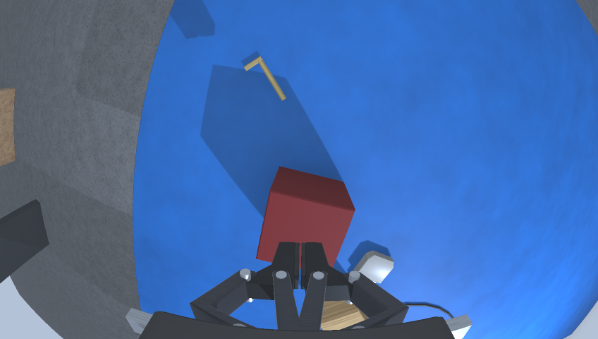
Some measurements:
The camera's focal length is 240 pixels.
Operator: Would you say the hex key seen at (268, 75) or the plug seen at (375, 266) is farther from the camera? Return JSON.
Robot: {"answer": "plug"}
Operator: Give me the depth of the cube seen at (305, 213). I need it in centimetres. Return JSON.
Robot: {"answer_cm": 14.8}
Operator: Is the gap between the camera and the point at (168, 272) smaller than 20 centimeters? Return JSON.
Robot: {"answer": false}
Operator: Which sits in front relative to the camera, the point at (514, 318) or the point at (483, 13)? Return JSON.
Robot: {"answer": "point at (483, 13)"}
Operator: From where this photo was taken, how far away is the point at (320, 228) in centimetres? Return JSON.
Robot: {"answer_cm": 15.0}
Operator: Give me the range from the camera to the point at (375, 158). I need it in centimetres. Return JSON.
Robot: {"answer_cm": 19.2}
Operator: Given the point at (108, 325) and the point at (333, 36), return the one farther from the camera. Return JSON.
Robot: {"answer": "point at (108, 325)"}
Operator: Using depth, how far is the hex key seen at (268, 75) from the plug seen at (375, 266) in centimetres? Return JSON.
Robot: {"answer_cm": 19.8}
